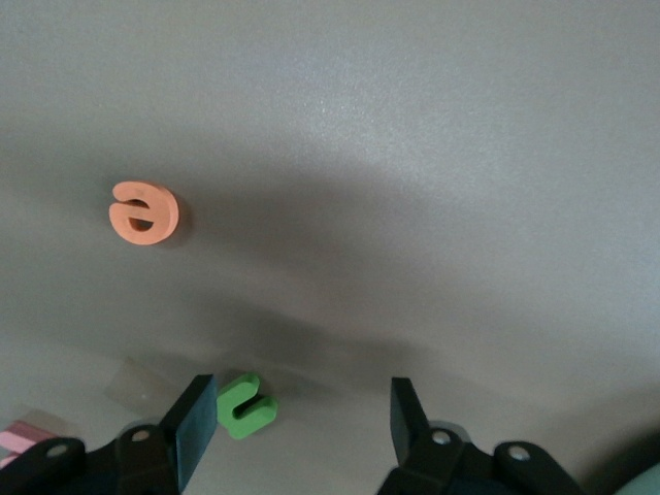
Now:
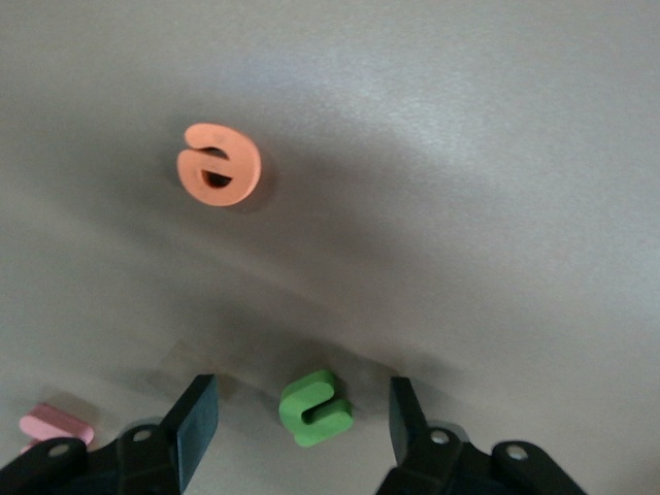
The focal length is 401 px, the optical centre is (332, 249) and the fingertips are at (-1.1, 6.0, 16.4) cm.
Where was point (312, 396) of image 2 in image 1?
[240, 394]
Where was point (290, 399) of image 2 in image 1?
[222, 398]
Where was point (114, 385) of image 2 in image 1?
[76, 400]
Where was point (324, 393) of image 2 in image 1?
[249, 391]
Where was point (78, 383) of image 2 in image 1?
[45, 400]
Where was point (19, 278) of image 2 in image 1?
out of view
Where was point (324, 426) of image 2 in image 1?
[252, 420]
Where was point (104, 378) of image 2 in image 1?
[66, 395]
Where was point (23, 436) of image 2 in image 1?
[2, 451]
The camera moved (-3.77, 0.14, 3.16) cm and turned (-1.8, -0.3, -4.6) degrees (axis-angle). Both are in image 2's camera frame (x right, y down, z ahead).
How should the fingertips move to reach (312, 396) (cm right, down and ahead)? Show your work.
In image 1: (240, 394)
Lens distortion: small
With the camera's turn undone = (240, 394) rotated by (1.8, 0.3, 4.6) degrees = (232, 372)
Disparity in x = 232 - 312 = -80 px
Pixels from centre = 232 - 332 = -100 px
Depth = (focal length * move right - pixels from centre * move ahead) / disparity = (401 * (-3.77) - (-100) * 3.16) / (-80) = (-1511.77 - (-316)) / (-80) = -1195.77 / (-80) = 14.9 cm
Right of the camera = (x - centre x) * depth / focal length = (312 - 332) * 14.9 / 401 = -0.7 cm
Down from the camera = (y - centre y) * depth / focal length = (396 - 249) * 14.9 / 401 = 5.5 cm
From the fingertips = (right, down, depth) - fingertips = (-0.7, 5.5, 14.9) - (-1.1, 6.0, 16.4) = (0.4, -0.5, -1.5) cm
Would the fingertips close on that exact spot? yes
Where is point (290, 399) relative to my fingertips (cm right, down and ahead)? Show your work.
In image 1: (222, 398)
Lens distortion: small
With the camera's turn undone = (222, 398) rotated by (1.8, 0.3, 4.6) degrees = (214, 375)
Disparity in x = 214 - 290 = -76 px
Pixels from centre = 214 - 332 = -118 px
Depth = (focal length * move right - pixels from centre * move ahead) / disparity = (401 * (-3.77) - (-118) * 3.16) / (-76) = (-1511.77 - (-372.88)) / (-76) = -1138.89 / (-76) = 15.0 cm
Right of the camera = (x - centre x) * depth / focal length = (290 - 332) * 15.0 / 401 = -1.6 cm
Down from the camera = (y - centre y) * depth / focal length = (399 - 249) * 15.0 / 401 = 5.6 cm
From the fingertips = (right, down, depth) - fingertips = (-1.6, 5.6, 15.0) - (-1.1, 6.0, 16.4) = (-0.5, -0.4, -1.4) cm
Would the fingertips close on that exact spot? yes
